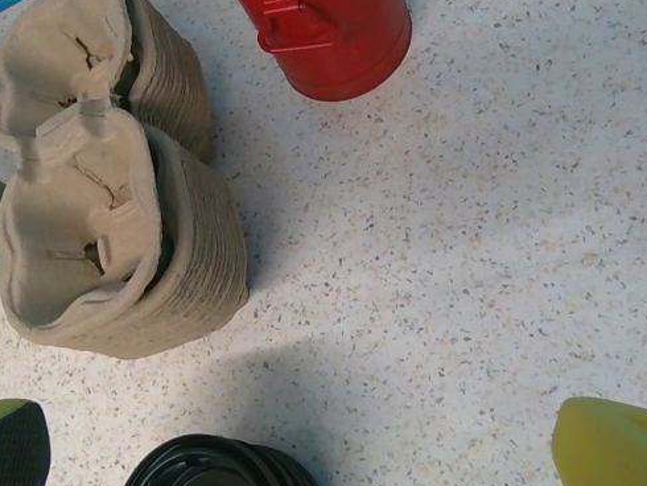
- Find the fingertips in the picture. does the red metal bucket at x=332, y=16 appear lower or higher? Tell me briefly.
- In the picture, the red metal bucket at x=332, y=16 appears higher than the fingertips.
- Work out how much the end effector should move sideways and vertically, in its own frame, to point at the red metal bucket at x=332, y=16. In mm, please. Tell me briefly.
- Move 20 mm right and 54 mm up.
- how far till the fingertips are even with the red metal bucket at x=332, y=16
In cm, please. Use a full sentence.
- The forward distance from the fingertips along the gripper's pointing direction to the red metal bucket at x=332, y=16 is 22.0 cm.
